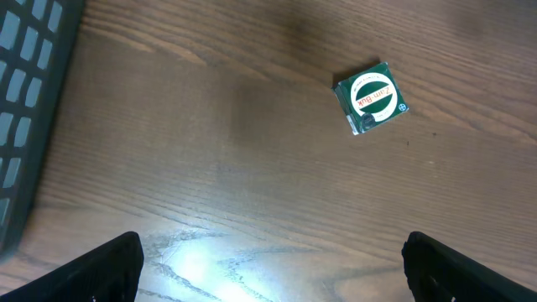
Checking alignment with the teal packet: does the arm go left or right? Reply in plain English.
=> From what I can see, right.
Would the teal packet remain out ahead of the end effector after it moves 40 cm forward? Answer yes or no.
=> No
